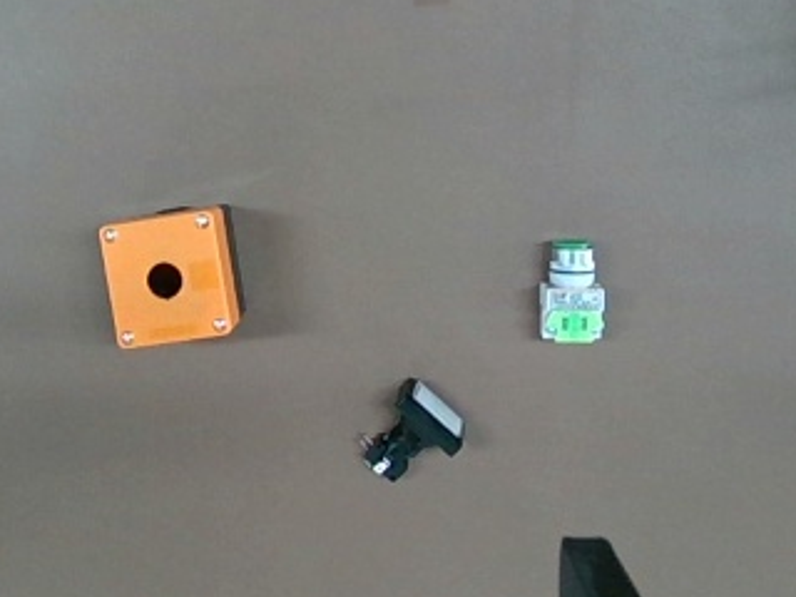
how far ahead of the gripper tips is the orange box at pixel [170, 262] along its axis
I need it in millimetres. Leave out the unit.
418

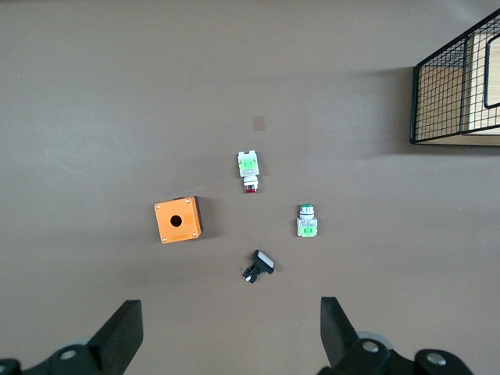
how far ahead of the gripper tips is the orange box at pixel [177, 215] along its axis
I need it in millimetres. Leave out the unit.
400

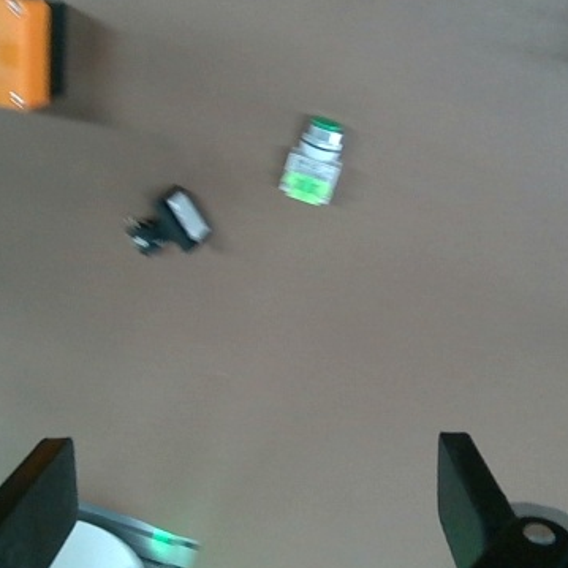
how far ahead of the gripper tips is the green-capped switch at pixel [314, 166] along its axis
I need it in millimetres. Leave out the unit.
317

